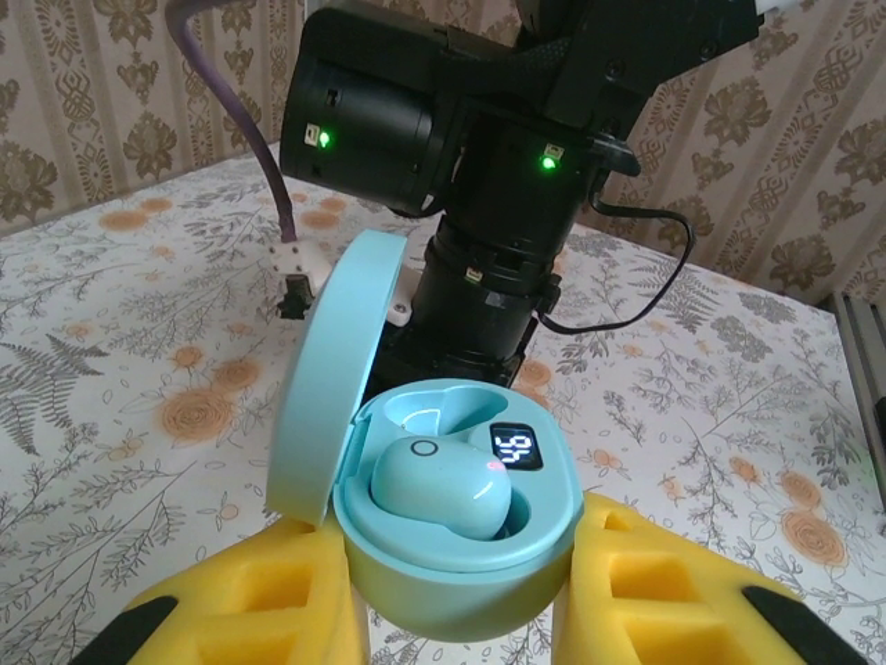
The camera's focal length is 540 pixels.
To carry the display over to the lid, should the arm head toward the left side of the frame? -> yes
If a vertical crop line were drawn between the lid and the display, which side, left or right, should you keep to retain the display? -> right
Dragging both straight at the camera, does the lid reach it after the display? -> no
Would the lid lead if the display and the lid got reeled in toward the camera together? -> yes
